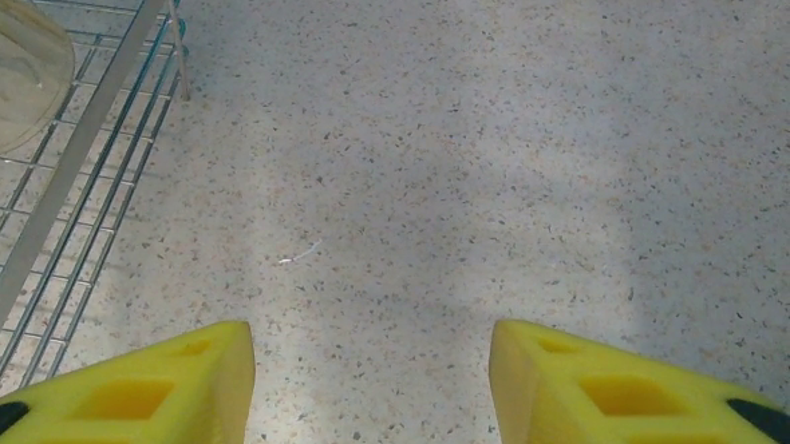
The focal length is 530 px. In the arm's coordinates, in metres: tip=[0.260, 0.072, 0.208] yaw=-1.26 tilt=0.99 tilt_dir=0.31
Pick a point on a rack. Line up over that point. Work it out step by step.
Rack: at (32, 261)
Spot straight below the gripper: (370, 418)
Gap right in the picture ≈ -0.128 m
Gap up in the picture ≈ 0.046 m
Picture right, in the arm's axes = (cos(yaw), sin(yaw)) = (cos(-1.26), sin(-1.26)) = (0.306, -0.952)
Picture up, in the arm's axes = (-sin(yaw), cos(yaw)) = (0.952, 0.306)
Move = gap right * picture right + gap up * picture up = -0.128 * (0.306, -0.952) + 0.046 * (0.952, 0.306) = (0.005, 0.136) m
Goal = tip + move = (0.260, 0.072) + (0.005, 0.136) = (0.265, 0.208) m
Length of the move = sqrt(0.005^2 + 0.136^2) = 0.136 m
Lined up to begin with (within 0.02 m)? 0.136 >= 0.02, so no
